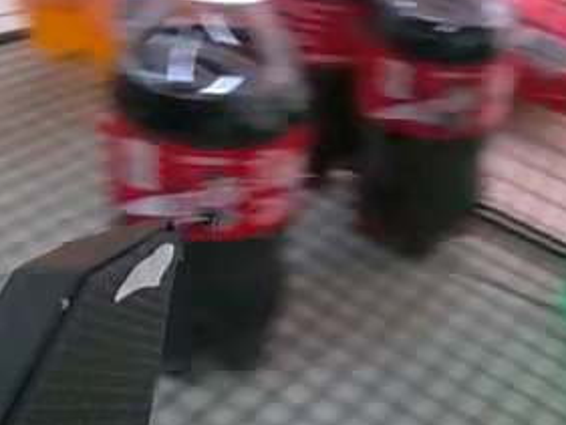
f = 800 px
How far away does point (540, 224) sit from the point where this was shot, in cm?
38.0
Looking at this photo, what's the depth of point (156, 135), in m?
0.242
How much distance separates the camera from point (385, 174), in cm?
33.1
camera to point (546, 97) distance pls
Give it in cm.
50.0
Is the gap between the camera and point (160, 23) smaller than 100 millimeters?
no
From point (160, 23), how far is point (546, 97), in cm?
33.1
